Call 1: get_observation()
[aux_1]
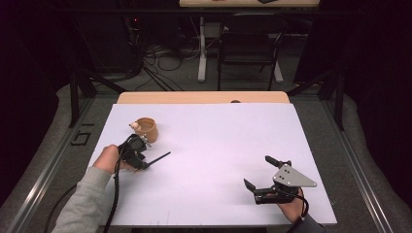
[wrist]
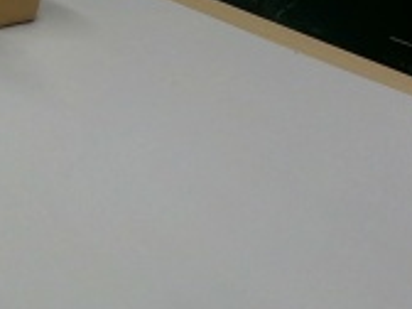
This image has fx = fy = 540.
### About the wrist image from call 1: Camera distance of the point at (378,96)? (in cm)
44.3

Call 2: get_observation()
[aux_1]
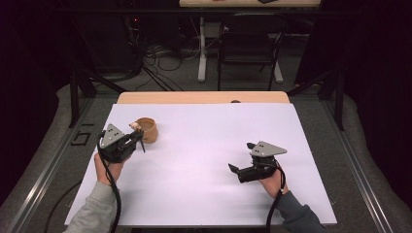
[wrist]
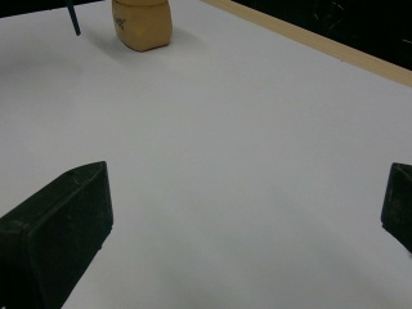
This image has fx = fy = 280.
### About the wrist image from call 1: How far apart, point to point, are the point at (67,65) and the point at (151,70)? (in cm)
6.5

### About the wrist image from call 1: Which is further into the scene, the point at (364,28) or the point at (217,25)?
point at (364,28)

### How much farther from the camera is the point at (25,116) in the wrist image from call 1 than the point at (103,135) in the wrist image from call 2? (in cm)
7.7

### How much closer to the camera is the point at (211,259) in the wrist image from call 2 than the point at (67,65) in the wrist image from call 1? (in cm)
22.9

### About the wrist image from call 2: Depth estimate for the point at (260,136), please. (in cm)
25.5

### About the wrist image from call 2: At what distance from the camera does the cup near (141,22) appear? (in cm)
35.0

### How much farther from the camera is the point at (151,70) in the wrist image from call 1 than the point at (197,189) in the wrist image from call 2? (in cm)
20.6

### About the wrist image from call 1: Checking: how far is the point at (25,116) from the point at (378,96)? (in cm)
27.6

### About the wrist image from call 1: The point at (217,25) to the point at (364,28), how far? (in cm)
155.1

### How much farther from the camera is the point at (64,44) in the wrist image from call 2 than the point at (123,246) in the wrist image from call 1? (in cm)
13.3

